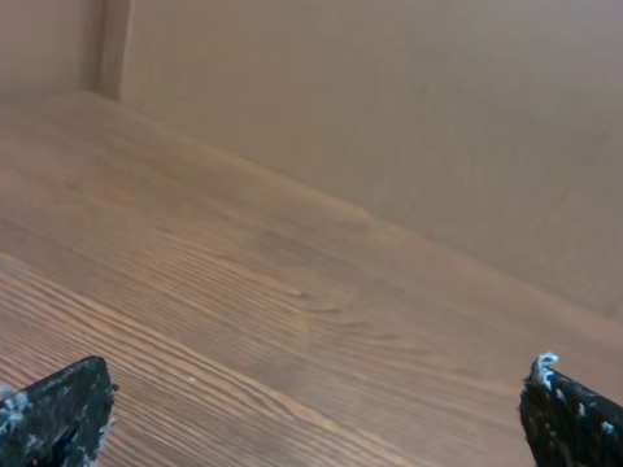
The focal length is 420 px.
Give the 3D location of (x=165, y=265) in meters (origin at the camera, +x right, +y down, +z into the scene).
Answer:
(-0.132, 0.029, 0.385)

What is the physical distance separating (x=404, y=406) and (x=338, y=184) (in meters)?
0.373

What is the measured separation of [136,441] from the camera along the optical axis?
245 mm

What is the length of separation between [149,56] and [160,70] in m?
0.026

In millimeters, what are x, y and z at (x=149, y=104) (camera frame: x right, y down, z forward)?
(-258, -206, 679)

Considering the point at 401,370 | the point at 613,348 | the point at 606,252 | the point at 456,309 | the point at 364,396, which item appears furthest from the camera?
the point at 606,252

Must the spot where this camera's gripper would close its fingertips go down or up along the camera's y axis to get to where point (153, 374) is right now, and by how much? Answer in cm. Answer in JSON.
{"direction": "down", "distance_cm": 6.1}

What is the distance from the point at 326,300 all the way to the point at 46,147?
14.87 inches

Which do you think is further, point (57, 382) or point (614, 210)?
point (614, 210)

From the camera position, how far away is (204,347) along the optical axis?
31.8 centimetres

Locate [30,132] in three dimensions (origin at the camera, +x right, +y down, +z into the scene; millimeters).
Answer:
(-343, -123, 520)

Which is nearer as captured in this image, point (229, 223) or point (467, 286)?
point (229, 223)

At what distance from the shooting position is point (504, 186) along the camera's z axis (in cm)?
56.4

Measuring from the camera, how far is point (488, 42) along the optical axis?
0.508m

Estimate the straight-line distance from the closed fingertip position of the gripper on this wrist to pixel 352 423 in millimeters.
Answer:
230

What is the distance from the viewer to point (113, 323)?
0.312 m

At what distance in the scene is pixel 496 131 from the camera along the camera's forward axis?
0.543 metres

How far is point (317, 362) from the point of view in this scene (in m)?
0.339

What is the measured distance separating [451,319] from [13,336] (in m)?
0.388

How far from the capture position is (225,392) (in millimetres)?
290

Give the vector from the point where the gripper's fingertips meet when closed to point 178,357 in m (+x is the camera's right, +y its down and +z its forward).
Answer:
(-0.097, 0.055, 0.208)

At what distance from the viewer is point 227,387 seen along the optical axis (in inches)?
11.63

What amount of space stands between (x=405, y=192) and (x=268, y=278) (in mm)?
283

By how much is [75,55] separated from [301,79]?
0.368 meters

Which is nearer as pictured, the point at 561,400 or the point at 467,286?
the point at 561,400

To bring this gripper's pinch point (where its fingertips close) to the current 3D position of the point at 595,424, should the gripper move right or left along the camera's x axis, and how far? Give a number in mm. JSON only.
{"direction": "right", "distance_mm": 47}

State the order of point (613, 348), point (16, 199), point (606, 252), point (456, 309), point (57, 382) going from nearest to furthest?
point (57, 382), point (16, 199), point (456, 309), point (613, 348), point (606, 252)
